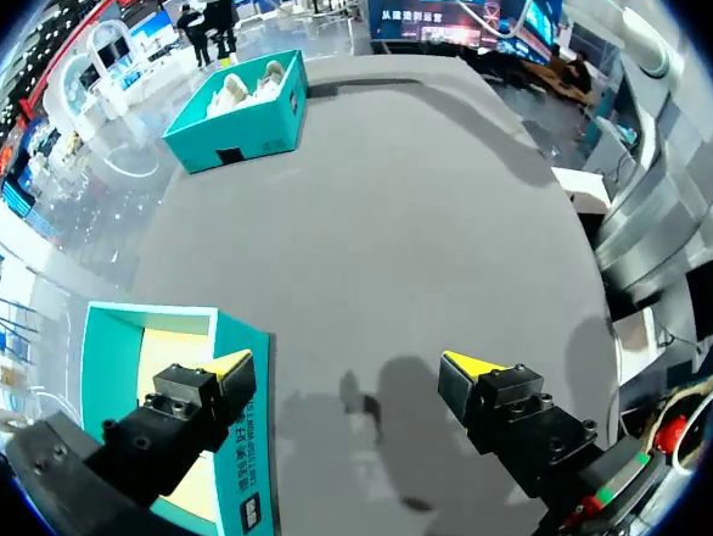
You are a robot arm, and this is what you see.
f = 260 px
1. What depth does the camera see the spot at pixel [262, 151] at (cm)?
It's 50.7 cm away.
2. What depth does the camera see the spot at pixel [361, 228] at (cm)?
It's 41.9 cm away.
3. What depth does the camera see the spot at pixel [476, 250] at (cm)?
It's 38.7 cm away.
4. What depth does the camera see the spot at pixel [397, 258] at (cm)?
It's 39.2 cm away.
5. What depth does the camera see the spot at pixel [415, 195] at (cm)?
It's 44.0 cm away.
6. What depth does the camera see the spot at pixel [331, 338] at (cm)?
It's 35.0 cm away.
